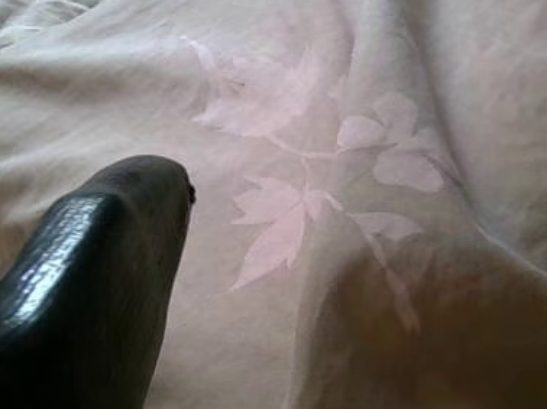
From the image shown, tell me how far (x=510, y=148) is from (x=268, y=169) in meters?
0.090

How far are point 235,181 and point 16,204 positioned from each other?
118mm

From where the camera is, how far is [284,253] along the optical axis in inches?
7.38

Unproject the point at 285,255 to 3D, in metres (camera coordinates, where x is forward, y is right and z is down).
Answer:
(0.186, 0.004, 0.017)

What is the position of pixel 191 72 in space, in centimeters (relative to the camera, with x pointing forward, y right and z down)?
(28.5, -3.8, -6.2)

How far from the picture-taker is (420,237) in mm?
151

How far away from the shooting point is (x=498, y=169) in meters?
0.184

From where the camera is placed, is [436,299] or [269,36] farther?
[269,36]

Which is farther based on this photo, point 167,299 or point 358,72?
point 358,72

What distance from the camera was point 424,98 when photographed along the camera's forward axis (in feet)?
0.633

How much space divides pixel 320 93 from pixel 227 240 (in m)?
0.076

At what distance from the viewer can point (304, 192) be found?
20.6 centimetres

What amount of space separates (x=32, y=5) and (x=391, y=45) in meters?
0.489

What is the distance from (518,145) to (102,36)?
242mm

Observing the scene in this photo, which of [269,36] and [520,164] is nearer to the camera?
[520,164]

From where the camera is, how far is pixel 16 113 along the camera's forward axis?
31.6 centimetres

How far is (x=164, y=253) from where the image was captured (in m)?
0.089

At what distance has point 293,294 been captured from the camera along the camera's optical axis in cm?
17.2

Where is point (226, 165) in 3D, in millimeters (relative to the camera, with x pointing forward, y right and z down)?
(237, -18, -15)

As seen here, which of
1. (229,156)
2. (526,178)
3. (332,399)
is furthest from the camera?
(229,156)

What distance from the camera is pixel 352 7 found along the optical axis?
26.8 cm

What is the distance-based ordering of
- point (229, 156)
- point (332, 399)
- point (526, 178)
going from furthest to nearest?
point (229, 156) > point (526, 178) > point (332, 399)

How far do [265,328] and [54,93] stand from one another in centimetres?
20.3
